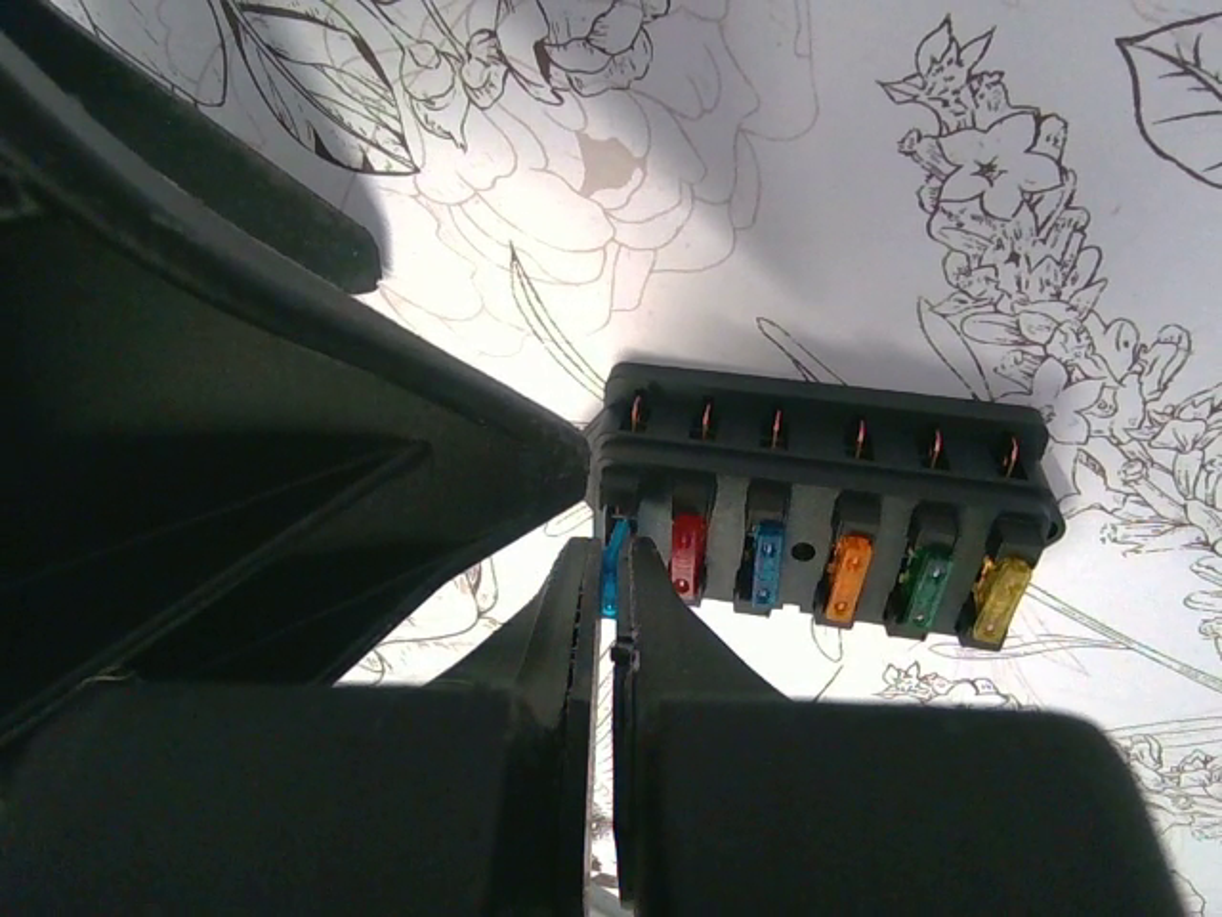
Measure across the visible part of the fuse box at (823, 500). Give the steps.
Real span ≈ 5.0 cm
Edges: (810, 611), (838, 386)
Apparent span = √((838 − 810)² + (611 − 386)²) = 227 px
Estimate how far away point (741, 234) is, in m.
0.153
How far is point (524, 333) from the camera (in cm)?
17.5
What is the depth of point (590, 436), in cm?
18.1
